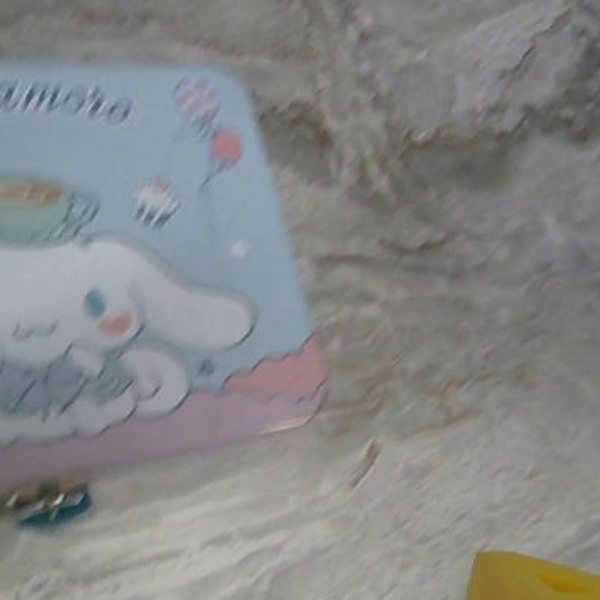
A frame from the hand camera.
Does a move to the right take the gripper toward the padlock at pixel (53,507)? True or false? false
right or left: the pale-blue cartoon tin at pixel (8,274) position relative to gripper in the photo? left
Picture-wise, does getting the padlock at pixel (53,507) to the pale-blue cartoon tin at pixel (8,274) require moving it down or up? up
